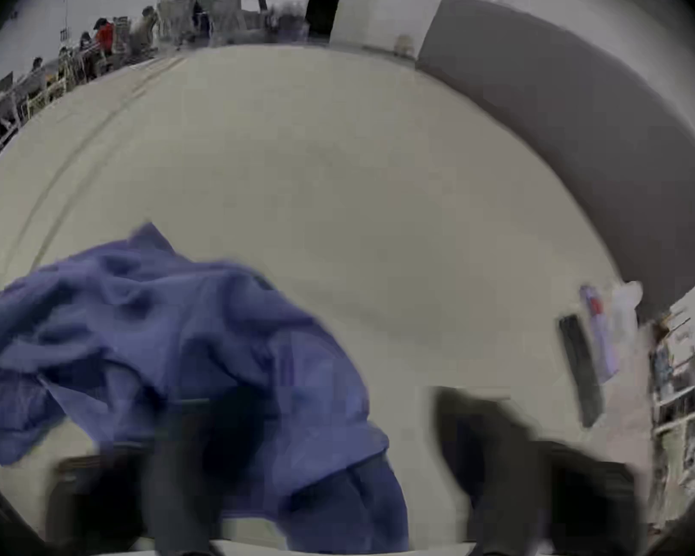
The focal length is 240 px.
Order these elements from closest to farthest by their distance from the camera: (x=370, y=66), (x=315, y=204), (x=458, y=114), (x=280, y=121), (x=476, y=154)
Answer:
1. (x=315, y=204)
2. (x=280, y=121)
3. (x=476, y=154)
4. (x=458, y=114)
5. (x=370, y=66)

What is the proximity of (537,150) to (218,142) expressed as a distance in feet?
2.922

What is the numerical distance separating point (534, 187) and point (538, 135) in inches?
14.13

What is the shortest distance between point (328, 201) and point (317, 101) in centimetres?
25.4

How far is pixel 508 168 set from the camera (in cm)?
42.0

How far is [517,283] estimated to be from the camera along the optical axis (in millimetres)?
247

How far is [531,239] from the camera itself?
0.301 m

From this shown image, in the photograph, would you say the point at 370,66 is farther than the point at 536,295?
Yes

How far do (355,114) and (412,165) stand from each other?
0.479ft

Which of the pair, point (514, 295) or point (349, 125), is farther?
point (349, 125)

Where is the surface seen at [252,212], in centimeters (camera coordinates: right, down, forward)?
(-8.7, -6.0, 20.7)

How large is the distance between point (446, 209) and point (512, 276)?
114mm

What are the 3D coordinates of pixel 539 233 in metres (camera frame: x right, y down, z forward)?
(0.319, -0.073, 0.319)

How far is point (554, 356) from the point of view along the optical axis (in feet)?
0.700

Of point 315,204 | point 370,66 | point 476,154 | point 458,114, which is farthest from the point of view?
point 370,66

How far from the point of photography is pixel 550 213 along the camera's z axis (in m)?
0.382

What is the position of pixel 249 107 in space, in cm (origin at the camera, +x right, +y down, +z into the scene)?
(-15.2, -26.4, 29.8)

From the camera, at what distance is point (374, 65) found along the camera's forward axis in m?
0.693

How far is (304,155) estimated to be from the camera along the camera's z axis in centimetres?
25.8

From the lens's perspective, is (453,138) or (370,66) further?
(370,66)

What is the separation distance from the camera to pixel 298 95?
346 millimetres

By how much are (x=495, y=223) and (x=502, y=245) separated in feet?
0.122

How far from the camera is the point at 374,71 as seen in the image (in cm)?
60.6
